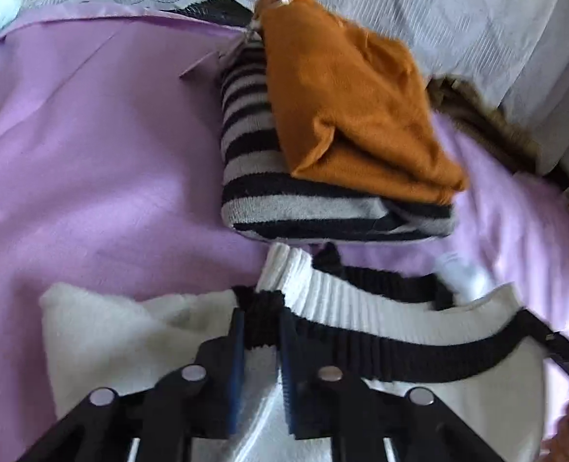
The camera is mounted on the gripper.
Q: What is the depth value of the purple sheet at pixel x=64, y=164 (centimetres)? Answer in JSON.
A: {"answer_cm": 13.7}
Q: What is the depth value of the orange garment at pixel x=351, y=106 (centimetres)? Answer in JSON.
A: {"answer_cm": 15.0}
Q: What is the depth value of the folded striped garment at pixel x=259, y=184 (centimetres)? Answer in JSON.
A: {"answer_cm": 16.6}
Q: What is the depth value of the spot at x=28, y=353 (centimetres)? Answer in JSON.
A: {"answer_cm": 7.7}
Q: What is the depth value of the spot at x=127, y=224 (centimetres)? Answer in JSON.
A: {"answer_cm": 14.0}
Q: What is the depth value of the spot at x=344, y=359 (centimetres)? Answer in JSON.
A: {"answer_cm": 13.9}
